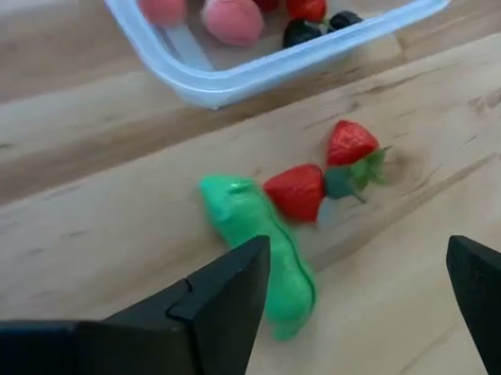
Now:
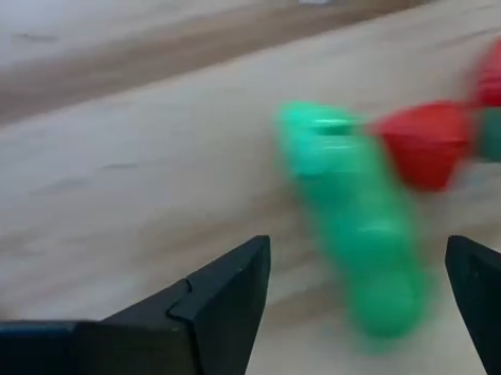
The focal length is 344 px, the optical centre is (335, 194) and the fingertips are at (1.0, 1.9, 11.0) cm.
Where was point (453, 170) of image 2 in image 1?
[319, 206]
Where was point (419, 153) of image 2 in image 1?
[295, 198]
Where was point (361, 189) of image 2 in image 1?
[259, 226]
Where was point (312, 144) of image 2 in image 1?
[227, 199]
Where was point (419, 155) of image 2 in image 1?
[295, 199]
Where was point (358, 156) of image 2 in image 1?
[256, 204]
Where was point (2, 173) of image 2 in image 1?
out of view
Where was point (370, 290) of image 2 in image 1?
[277, 291]
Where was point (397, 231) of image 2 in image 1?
[289, 250]
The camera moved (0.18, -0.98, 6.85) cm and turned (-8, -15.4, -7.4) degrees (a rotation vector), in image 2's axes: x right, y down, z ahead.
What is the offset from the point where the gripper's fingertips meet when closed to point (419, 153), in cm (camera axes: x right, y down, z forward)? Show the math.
In image 1: (295, 198)
Lens distortion: small
With the camera's turn undone = (295, 198) rotated by (8, 15.4, 7.4) degrees = (391, 150)
Parallax in x = 391 - 419 = -28 px
Pixels from centre = 391 - 335 = 56 px
Depth = (focal length · move right - pixels from centre · move ahead) / parallax = (344 · 0.18 - 56 · 6.85) / (-28) = (61.92 - 383.6) / (-28) = -321.68 / (-28) = 11.5 cm
Right of the camera = (x - centre x) · depth / focal length = (419 - 335) · 11.5 / 344 = 2.8 cm
Down from the camera = (y - centre y) · depth / focal length = (153 - 194) · 11.5 / 344 = -1.4 cm
Offset = (right, down, depth) - fingertips = (2.8, -1.4, 11.5) - (1.0, 1.9, 11.0) = (1.8, -3.3, 0.5) cm
Is that point where the fingertips would close? no
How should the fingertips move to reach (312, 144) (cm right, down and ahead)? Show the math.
In image 1: (227, 199)
Lens distortion: small
With the camera's turn undone = (227, 199) rotated by (8, 15.4, 7.4) degrees = (325, 144)
Parallax in x = 325 - 312 = 13 px
Pixels from centre = 325 - 335 = -10 px
Depth = (focal length · move right - pixels from centre · move ahead) / parallax = (344 · 0.18 - (-10) · 6.85) / 13 = (61.92 - (-68.5)) / 13 = 130.42 / 13 = 10.0 cm
Right of the camera = (x - centre x) · depth / focal length = (312 - 335) · 10.0 / 344 = -0.7 cm
Down from the camera = (y - centre y) · depth / focal length = (144 - 194) · 10.0 / 344 = -1.5 cm
Offset = (right, down, depth) - fingertips = (-0.7, -1.5, 10.0) - (1.0, 1.9, 11.0) = (-1.7, -3.4, -1.0) cm
Is that point where the fingertips would close? no
